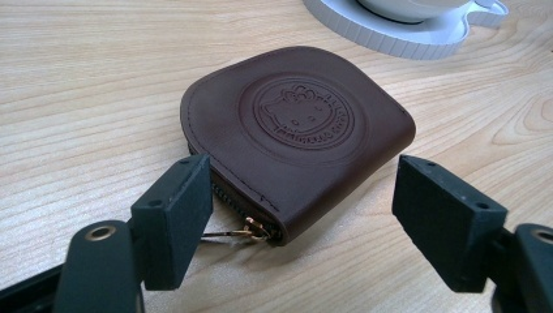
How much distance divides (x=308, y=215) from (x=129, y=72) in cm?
13.7

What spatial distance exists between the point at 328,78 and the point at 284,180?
0.236 feet

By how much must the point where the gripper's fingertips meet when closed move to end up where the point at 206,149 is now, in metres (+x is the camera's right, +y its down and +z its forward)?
(-0.038, -0.011, 0.002)

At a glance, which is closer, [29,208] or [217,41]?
[29,208]

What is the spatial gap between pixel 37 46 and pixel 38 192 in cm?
10.5

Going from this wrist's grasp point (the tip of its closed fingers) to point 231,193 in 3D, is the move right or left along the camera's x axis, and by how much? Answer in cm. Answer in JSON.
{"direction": "left", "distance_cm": 2.8}

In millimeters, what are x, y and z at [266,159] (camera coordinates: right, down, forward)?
(-4, 1, 118)

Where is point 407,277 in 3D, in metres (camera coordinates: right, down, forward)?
(0.058, 0.053, 0.125)

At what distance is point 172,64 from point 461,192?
17.2 cm

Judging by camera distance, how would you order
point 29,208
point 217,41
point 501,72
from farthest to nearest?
point 501,72 > point 217,41 > point 29,208

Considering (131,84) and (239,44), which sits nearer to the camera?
(131,84)

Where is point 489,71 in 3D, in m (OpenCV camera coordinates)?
(0.198, -0.080, 0.261)

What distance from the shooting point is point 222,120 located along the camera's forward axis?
0.12 meters

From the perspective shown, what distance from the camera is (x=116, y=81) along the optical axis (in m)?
0.16

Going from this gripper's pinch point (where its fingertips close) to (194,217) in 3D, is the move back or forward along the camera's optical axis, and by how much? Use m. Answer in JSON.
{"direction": "back", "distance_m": 0.033}

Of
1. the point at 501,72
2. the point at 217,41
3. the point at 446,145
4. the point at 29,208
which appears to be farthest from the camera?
the point at 501,72

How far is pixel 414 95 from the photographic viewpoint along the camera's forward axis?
21.1 centimetres

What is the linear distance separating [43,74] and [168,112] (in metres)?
0.07

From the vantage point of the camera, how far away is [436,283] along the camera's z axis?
4.95 inches

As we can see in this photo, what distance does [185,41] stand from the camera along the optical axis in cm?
19.9

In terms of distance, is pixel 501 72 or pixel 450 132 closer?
pixel 450 132

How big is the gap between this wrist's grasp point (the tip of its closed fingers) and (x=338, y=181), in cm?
1.8

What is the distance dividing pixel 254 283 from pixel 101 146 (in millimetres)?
96

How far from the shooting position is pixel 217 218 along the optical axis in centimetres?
12.4

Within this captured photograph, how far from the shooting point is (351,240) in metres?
0.13

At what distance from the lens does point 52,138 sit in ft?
0.43

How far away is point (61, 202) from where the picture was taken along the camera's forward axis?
115 mm
